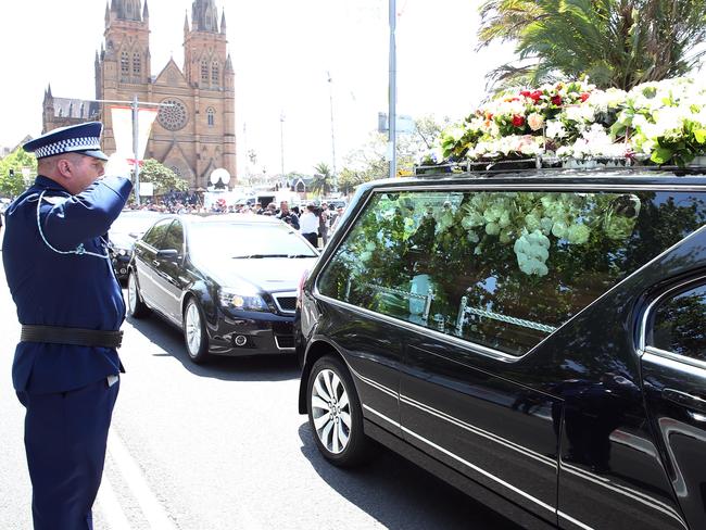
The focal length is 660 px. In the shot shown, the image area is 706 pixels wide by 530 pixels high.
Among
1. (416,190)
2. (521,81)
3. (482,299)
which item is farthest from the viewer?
(521,81)

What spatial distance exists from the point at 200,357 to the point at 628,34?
7.40m

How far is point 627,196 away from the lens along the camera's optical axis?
2572 millimetres

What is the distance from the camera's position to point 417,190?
12.6 feet

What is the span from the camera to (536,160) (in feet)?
10.7

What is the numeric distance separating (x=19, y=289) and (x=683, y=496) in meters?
2.49

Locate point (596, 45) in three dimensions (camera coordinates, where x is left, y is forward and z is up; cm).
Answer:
(-348, 936, 314)

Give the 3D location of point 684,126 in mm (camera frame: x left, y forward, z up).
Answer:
(-1298, 2564, 542)

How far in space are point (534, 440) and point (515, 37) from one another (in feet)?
33.0

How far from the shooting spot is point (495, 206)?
3.22m

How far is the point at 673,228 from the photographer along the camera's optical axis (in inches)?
92.4

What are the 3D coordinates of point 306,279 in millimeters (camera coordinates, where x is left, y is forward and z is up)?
(324, 4605, -103)

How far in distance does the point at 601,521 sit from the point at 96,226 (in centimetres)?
212

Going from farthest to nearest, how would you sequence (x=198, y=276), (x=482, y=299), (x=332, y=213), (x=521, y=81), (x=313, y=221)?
(x=332, y=213) > (x=313, y=221) > (x=521, y=81) > (x=198, y=276) > (x=482, y=299)

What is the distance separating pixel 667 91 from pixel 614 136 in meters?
0.29

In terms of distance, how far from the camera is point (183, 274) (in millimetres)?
7164

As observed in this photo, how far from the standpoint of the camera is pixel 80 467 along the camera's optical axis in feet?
8.43

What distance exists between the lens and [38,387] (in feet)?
8.30

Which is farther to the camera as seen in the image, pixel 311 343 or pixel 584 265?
pixel 311 343

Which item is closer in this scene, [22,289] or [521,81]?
[22,289]

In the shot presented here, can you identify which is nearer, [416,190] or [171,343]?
[416,190]

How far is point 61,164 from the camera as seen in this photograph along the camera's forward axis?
2562 millimetres

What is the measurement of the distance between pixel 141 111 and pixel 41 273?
84.6ft
